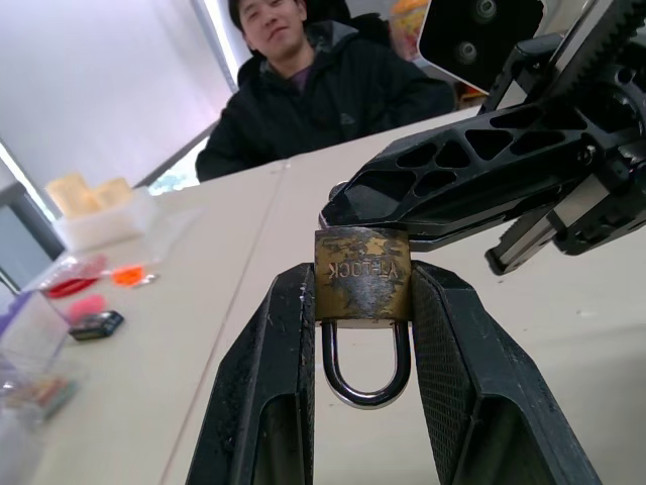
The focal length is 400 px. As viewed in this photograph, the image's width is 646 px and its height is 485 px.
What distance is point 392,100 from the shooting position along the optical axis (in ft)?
2.91

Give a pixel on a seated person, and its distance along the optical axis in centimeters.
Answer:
(314, 85), 90.0 centimeters

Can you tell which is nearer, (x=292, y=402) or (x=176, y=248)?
(x=292, y=402)

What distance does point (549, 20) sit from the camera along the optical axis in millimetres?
130

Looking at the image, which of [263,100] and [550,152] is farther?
[263,100]

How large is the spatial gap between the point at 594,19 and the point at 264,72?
915 mm

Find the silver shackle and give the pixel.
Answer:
(365, 377)

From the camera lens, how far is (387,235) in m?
0.09

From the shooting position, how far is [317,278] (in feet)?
0.31

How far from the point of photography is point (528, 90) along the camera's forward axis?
0.11 meters

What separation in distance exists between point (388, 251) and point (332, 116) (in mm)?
845

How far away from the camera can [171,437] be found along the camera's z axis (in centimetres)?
27.4

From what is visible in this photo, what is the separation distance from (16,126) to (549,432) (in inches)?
43.89

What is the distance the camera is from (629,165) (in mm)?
93

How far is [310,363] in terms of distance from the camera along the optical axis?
68mm

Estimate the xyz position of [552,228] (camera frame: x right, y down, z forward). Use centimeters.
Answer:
(6.6, -0.4, 11.3)

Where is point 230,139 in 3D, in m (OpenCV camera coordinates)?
(-0.216, -0.243, 0.927)

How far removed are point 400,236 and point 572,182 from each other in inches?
1.92

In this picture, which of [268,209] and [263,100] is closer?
[268,209]

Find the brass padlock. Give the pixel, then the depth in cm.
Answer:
[362, 276], 9.2 cm
